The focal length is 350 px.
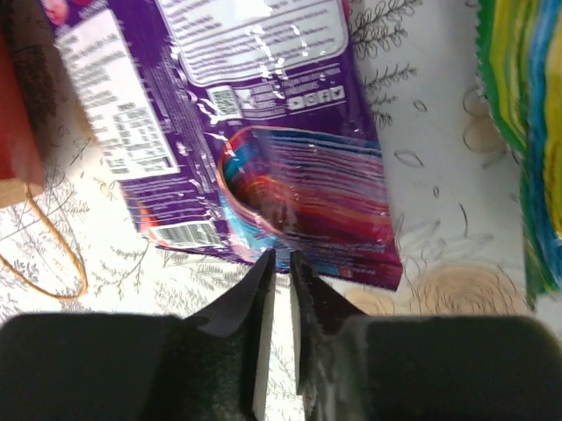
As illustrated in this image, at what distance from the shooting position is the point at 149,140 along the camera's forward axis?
0.134 m

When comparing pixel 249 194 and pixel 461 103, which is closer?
pixel 461 103

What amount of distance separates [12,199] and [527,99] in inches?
11.34

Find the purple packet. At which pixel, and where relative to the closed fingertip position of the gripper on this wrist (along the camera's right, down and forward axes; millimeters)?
(299,203), offset (6, -23, -23)

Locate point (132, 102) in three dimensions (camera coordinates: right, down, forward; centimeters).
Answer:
(-5.7, -4.2, 12.8)

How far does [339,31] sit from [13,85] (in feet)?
0.624

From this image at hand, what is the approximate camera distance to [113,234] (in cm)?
22.2

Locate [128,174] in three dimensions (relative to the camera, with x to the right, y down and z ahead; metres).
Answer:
(-0.067, -0.017, 0.147)

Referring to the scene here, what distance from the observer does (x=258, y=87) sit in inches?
4.31

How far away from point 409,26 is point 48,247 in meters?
0.297

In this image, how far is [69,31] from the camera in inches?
4.87

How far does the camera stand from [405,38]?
10.5 cm

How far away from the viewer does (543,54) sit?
0.260 ft

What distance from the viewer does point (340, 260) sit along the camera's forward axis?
5.27 inches

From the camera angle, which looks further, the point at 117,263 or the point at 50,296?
the point at 50,296

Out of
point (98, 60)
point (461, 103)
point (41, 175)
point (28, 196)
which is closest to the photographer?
point (461, 103)

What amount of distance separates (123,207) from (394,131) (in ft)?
0.536

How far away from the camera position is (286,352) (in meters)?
0.187
